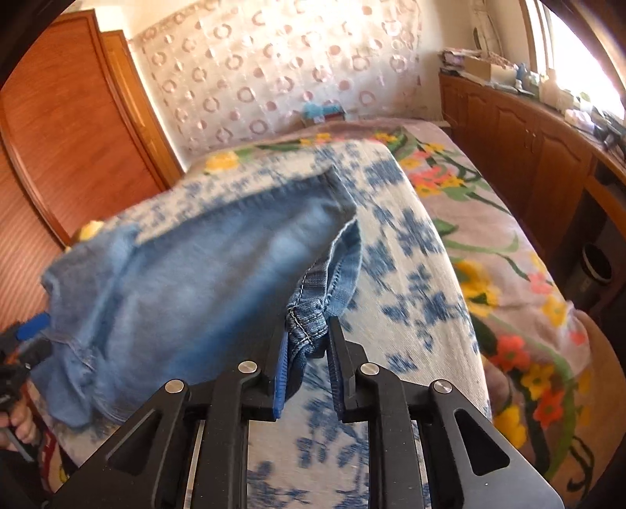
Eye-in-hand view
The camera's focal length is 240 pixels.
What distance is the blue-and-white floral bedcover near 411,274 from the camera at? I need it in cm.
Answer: 16.2 centimetres
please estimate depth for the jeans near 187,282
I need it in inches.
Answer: 7.9 inches
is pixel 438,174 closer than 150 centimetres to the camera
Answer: yes
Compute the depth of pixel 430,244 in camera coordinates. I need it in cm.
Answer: 17.4 centimetres
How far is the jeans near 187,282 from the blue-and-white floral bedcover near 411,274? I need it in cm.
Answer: 18.7 centimetres
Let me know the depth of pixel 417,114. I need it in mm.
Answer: 1570 millimetres
